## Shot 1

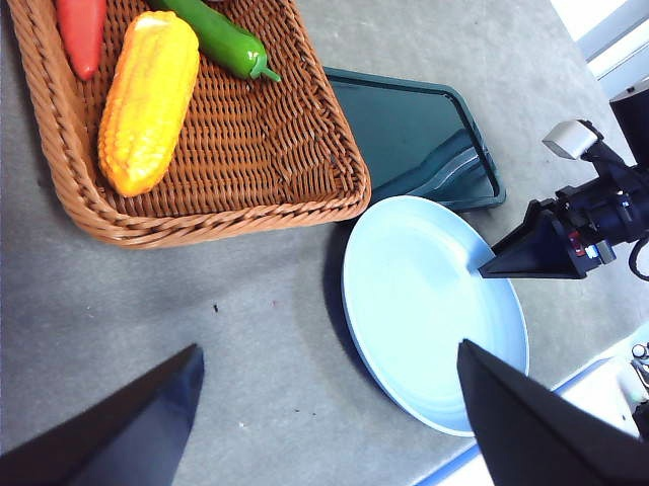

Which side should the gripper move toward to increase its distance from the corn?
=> Right
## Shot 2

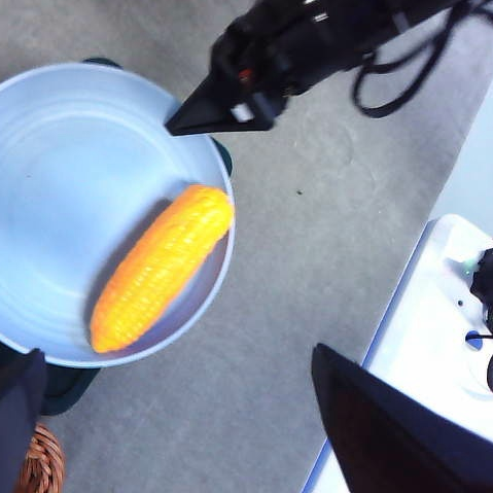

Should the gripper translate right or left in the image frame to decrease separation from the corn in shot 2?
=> Left
